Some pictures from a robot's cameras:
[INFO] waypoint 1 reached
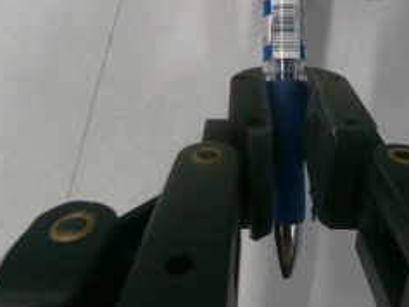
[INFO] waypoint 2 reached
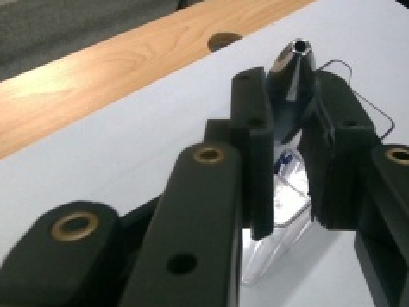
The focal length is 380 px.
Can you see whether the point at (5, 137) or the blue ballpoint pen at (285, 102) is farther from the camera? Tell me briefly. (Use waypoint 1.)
The point at (5, 137).
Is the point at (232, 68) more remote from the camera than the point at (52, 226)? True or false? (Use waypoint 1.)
true
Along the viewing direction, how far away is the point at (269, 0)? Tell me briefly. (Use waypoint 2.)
About 49.2 centimeters from the camera.
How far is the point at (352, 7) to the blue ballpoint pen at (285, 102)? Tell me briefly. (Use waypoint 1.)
Roughly 7.4 centimeters in a straight line.
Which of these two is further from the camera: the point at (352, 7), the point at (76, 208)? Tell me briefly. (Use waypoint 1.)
The point at (352, 7) is further away.
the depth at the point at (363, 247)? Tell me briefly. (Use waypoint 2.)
About 8.4 centimeters from the camera.
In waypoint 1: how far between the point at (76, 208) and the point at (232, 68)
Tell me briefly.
Roughly 8.9 centimeters.
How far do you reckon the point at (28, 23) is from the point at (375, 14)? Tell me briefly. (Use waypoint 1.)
That's roughly 13.8 centimeters.
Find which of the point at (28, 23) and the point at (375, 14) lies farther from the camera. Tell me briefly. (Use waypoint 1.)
I'd go with the point at (28, 23).
